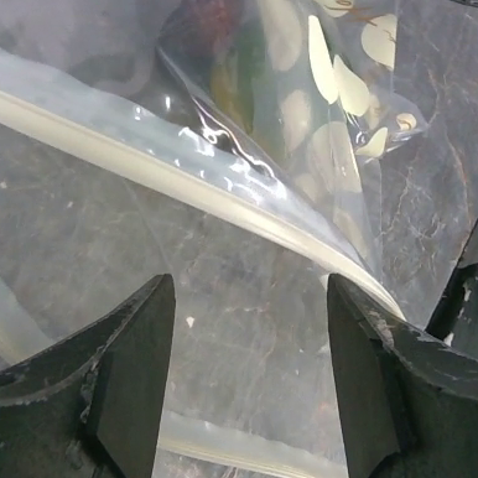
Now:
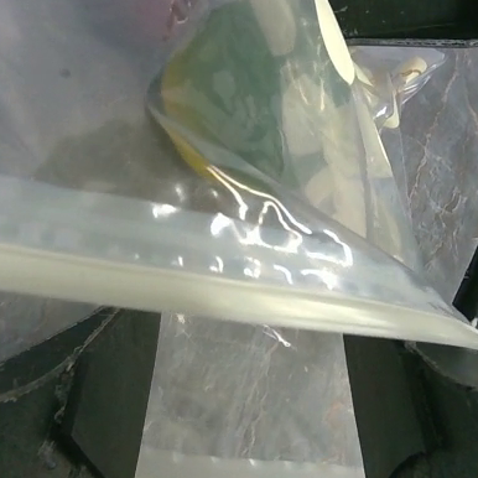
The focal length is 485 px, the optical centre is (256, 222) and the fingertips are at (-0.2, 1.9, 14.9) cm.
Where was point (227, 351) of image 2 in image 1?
[229, 354]
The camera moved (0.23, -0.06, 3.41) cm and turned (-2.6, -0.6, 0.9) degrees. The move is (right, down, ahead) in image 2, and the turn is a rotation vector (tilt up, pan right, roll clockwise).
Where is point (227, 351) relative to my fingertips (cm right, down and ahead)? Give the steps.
Same point in image 1: (229, 354)
Lens distortion: small
Without the rotation = (229, 354) rotated by (2.6, 0.6, -0.9) degrees = (236, 331)
Shift in y = 331 - 351 = -20 px
Pixels from centre = 331 - 222 = 109 px
Depth = (focal length * move down - pixels from centre * move ahead) / shift = (485 * (-0.06) - 109 * 3.41) / (-20) = (-29.1 - 371.69) / (-20) = -400.79 / (-20) = 20.0 cm
Right of the camera = (x - centre x) * depth / focal length = (227 - 256) * 20.0 / 485 = -1.2 cm
Down from the camera = (y - centre y) * depth / focal length = (351 - 222) * 20.0 / 485 = 5.3 cm
Offset = (right, down, depth) - fingertips = (-1.2, 5.3, 20.0) - (-0.2, 1.9, 14.9) = (-1.0, 3.4, 5.1) cm
Between the fingers? no
